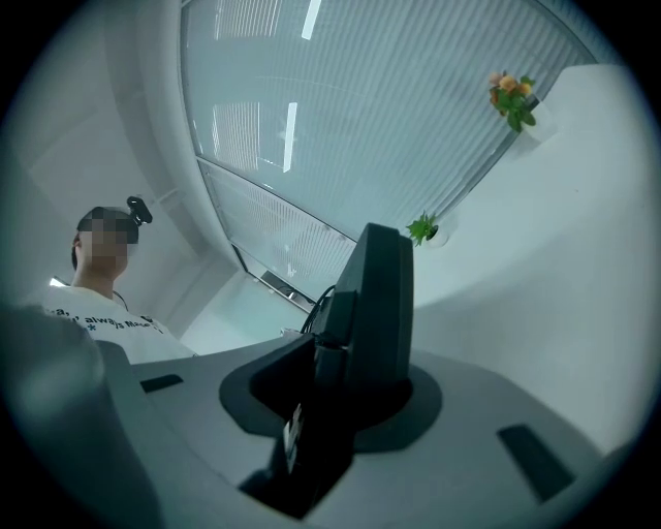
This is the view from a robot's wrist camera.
The spot at <230, 256> further away than the spot at <315, 226>?
yes
Where along the depth axis is the spot at <310, 142>, counting from the camera?
48.6 cm
Is the spot at <356, 213> set back farther from the camera than the spot at <306, 239>?
no
What distance separates the spot at <207, 311> from the camera?
202.0 cm
Calculate the distance from the spot at <306, 239> to the spot at <207, 311>.
228.8 cm
